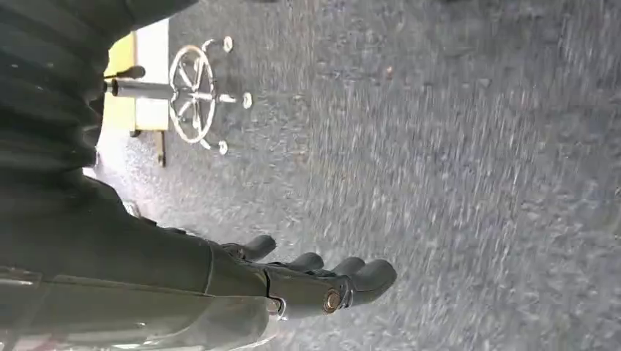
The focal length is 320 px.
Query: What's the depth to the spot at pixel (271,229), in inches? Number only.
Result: 36
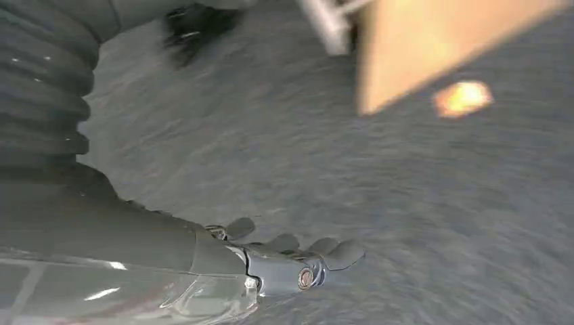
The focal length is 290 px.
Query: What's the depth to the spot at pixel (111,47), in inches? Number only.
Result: 31
